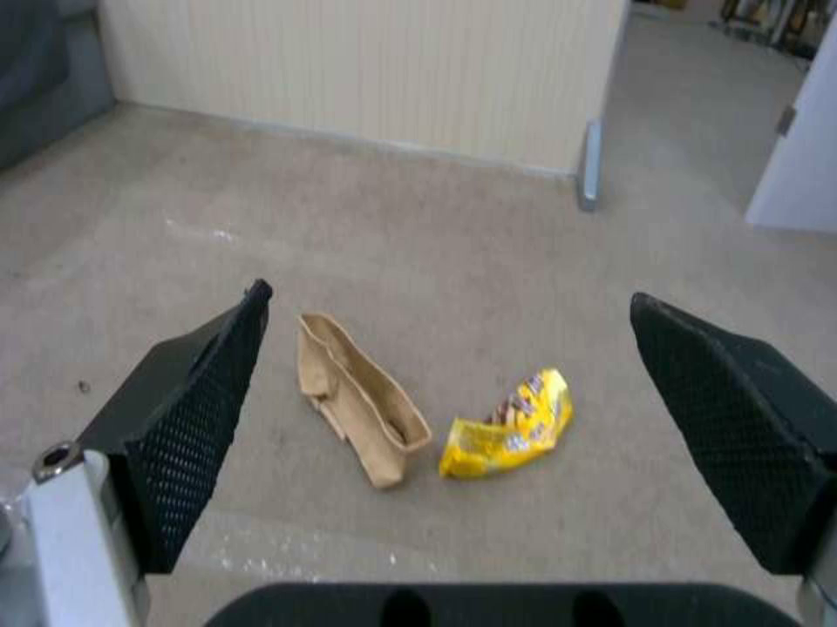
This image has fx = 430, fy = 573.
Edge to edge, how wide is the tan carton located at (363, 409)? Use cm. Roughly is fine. 9 centimeters.
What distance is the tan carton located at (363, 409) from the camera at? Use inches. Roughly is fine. 20 inches.
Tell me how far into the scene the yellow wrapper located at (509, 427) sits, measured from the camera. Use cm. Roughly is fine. 51 centimeters.
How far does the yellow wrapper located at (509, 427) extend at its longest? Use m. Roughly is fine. 0.19 meters.
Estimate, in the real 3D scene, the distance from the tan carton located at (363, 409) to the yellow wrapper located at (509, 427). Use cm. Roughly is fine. 17 centimeters.
